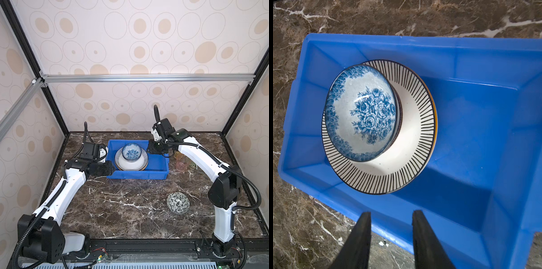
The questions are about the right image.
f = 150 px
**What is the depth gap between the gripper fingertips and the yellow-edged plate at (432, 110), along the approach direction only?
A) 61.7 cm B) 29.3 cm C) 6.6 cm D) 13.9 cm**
D

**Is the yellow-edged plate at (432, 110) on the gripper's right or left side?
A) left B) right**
B

